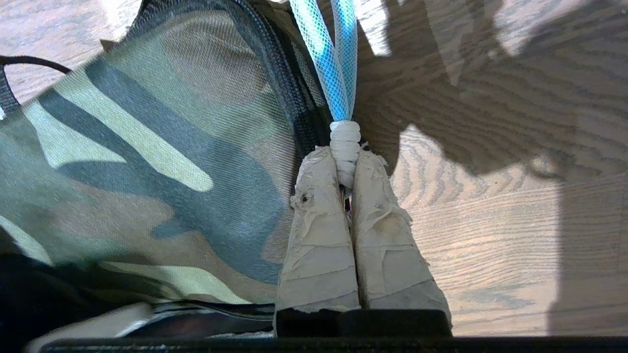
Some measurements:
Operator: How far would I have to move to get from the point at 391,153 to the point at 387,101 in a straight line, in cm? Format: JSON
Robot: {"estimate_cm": 5.6}
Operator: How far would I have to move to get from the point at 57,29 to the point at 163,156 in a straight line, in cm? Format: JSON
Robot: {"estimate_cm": 29.4}
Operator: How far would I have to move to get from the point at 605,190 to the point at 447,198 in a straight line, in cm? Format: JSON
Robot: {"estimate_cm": 15.2}
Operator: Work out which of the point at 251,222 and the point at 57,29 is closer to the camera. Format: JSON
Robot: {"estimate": "point at 251,222"}
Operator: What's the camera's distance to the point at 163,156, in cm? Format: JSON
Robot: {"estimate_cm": 15.1}
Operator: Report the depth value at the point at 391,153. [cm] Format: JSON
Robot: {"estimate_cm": 33.2}
